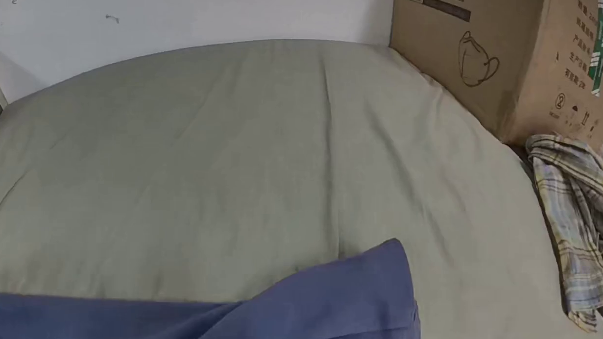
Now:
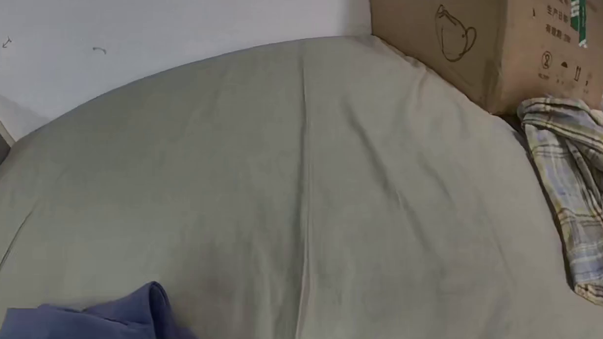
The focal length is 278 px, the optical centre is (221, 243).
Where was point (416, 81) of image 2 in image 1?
[434, 99]
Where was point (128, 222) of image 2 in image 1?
[138, 197]
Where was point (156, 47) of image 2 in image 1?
[171, 25]
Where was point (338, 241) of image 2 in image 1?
[367, 243]
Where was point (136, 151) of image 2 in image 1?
[147, 124]
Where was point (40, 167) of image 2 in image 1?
[35, 130]
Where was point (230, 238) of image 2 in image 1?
[256, 226]
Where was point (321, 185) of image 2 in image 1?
[349, 184]
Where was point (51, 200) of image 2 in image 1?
[47, 165]
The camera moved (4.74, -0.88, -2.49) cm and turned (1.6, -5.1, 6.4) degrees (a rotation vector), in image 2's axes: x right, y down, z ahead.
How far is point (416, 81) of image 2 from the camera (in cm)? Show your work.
In image 1: (434, 99)
Lens distortion: too large to triangulate
Depth ≈ 41.4 cm
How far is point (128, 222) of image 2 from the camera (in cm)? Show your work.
In image 1: (138, 197)
Lens distortion: small
With the camera's turn undone = (138, 197) rotated by (-1.6, 5.1, -6.4) degrees = (161, 214)
Disparity in x = 161 - 128 = 33 px
Pixels from centre = 161 - 221 = -60 px
Depth = (focal length × move right - pixels from centre × move ahead) / disparity = (278 × 4.74 - (-60) × (-2.49)) / 33 = (1317.72 - 149.4) / 33 = 1168.32 / 33 = 35.4 cm
